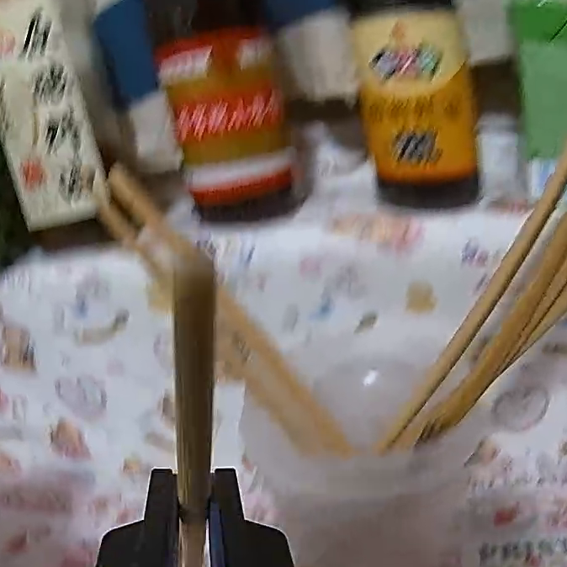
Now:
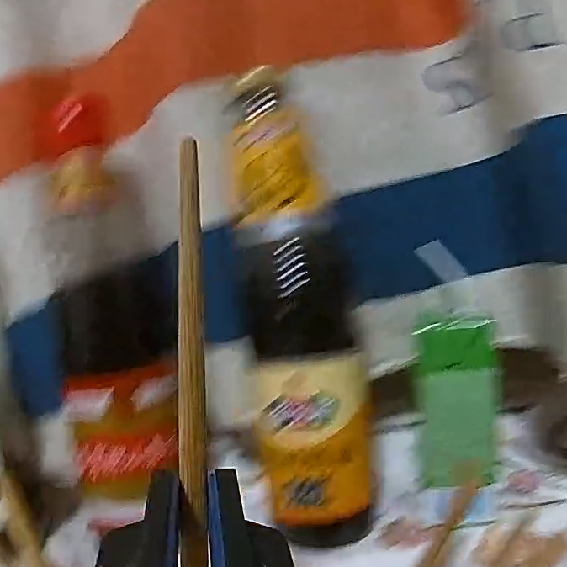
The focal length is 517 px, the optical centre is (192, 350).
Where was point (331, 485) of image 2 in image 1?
[438, 141]
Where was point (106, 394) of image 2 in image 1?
[203, 54]
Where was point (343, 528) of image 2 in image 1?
[451, 191]
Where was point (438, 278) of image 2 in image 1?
out of view
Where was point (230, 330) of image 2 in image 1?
out of view
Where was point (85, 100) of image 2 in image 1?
out of view
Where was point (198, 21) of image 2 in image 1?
out of view
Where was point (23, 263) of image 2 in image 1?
out of view
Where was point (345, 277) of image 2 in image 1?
out of view
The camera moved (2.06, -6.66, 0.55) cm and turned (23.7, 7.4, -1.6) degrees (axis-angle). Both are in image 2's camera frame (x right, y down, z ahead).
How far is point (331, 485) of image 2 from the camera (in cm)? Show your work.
In image 1: (438, 141)
Lens distortion: too large to triangulate
Estimated depth: about 23.9 cm
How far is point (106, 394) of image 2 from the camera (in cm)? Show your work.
In image 1: (203, 54)
Lens distortion: too large to triangulate
Estimated depth: about 26.1 cm
